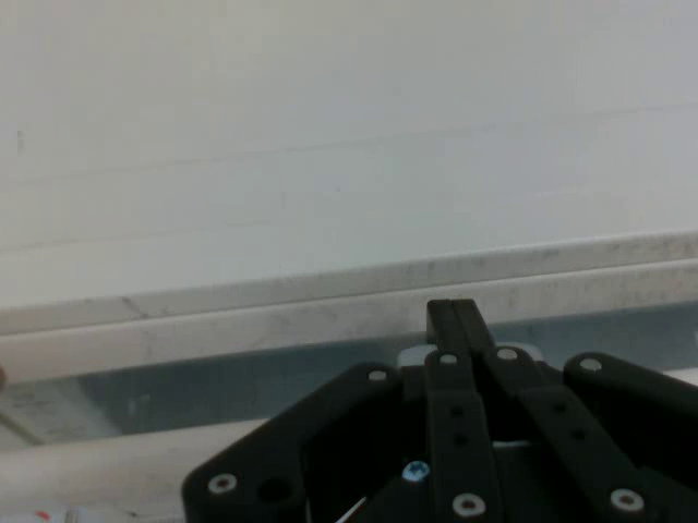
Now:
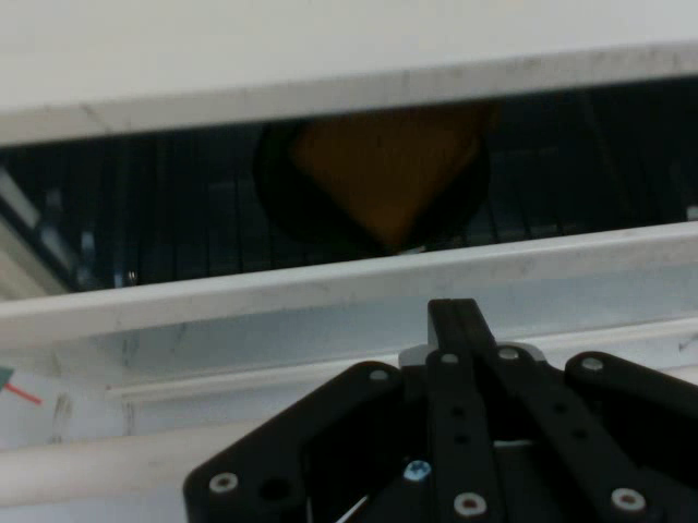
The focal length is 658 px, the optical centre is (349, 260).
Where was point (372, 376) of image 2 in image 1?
on the gripper
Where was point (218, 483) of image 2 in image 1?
on the gripper
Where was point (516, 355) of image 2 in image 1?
on the gripper
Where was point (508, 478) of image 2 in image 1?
on the gripper
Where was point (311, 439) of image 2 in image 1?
on the gripper
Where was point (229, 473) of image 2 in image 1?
on the gripper
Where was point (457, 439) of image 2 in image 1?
on the gripper
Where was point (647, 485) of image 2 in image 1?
on the gripper
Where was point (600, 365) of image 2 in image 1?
on the gripper
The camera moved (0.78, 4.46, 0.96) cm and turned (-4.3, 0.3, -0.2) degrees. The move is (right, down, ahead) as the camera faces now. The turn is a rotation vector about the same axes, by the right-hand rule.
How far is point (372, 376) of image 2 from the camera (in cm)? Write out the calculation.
In image 1: it moves with the camera, so can't triangulate
Depth by eye ≈ 14.1 cm
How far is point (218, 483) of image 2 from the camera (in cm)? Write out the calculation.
In image 1: it moves with the camera, so can't triangulate
Depth by eye ≈ 10.8 cm
